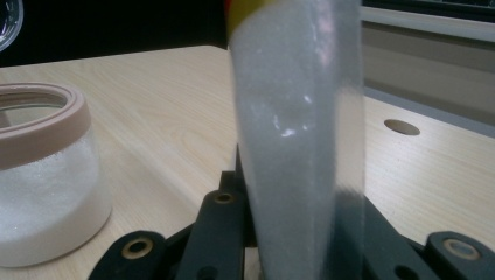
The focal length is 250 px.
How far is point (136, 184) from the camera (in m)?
0.23
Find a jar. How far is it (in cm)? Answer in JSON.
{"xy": [47, 175], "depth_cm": 13.4}
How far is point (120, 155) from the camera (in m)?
0.26
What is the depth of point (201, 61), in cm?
56.9
